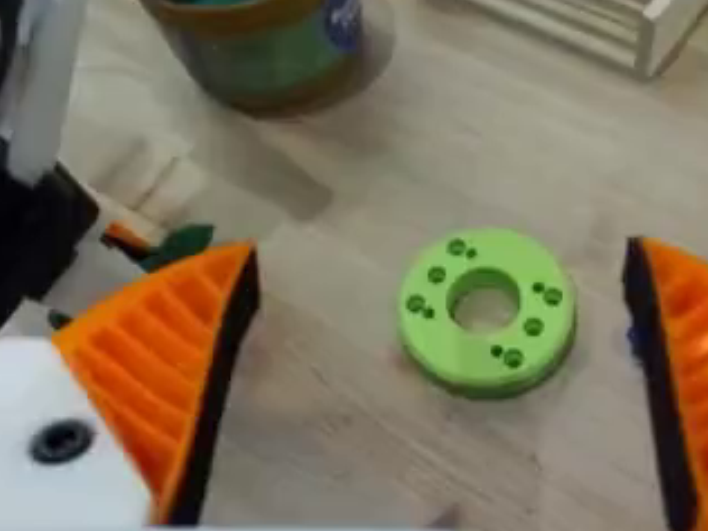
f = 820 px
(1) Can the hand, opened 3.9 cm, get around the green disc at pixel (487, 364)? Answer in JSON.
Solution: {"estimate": false}
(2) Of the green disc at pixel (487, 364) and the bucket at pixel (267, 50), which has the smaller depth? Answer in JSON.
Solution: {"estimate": "green disc"}
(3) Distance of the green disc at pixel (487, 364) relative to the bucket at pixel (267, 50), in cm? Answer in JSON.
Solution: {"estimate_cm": 22.0}
